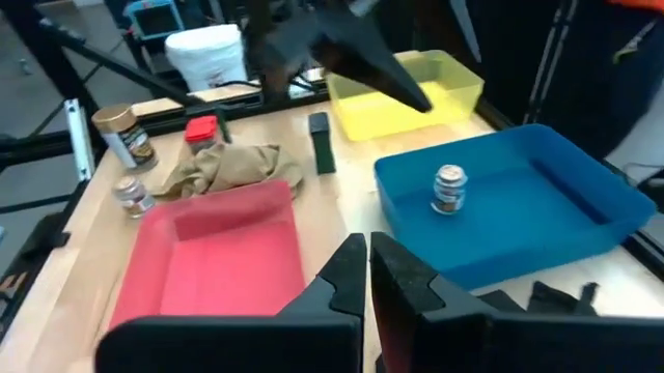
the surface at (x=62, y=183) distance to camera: 216.6 cm
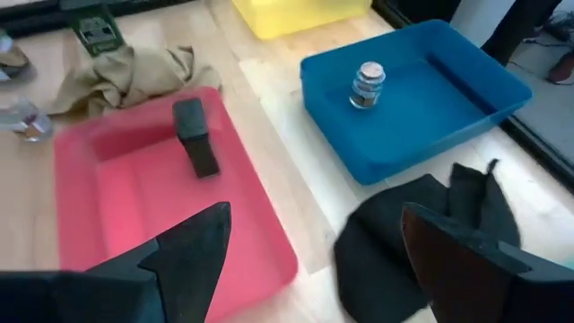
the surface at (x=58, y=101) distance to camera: 40.4 cm
